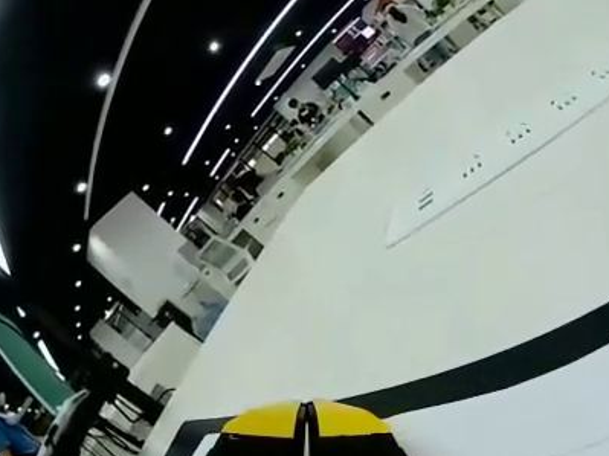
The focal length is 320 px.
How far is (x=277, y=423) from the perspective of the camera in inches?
3.28

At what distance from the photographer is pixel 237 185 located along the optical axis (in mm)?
5084

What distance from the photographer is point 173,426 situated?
329 mm

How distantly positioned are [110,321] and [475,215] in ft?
17.867

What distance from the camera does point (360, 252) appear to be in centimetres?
26.5

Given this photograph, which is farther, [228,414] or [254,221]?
[254,221]

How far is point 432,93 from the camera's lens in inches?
19.71

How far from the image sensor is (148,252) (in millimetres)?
4119

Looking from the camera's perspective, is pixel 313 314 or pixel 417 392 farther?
pixel 313 314

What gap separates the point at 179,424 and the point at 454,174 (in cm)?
39.4

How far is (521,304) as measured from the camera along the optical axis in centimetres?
9.7

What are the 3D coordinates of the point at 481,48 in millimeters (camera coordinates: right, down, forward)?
(321, -341, 461)

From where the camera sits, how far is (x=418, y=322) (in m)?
0.141

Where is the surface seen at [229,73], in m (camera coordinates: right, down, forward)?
(-1.149, -2.449, 4.578)

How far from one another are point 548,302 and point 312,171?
2.698m

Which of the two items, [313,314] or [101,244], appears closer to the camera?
[313,314]

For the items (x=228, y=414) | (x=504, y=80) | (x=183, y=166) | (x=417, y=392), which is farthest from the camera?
(x=183, y=166)

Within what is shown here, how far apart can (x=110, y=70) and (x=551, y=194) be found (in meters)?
3.440

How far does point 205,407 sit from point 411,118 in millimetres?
510

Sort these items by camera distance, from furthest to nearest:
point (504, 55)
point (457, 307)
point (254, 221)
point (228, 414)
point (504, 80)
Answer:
point (254, 221)
point (504, 55)
point (504, 80)
point (228, 414)
point (457, 307)

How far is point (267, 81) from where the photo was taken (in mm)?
5800

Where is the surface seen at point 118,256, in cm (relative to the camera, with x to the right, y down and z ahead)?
(-255.8, 34.0, 390.3)

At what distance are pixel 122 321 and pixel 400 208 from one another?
17.108 feet
